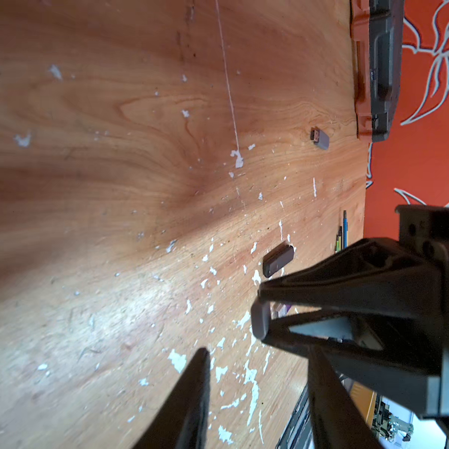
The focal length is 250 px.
Which direction and how far sideways to align the fingertips with the grey USB drive @ (320, 138)?
=> Right 8.0 centimeters.
From the wrist camera's point of view, how high or low is the grey USB drive @ (320, 138) relative to the gripper's aim?
=> Up 2.6 centimeters.
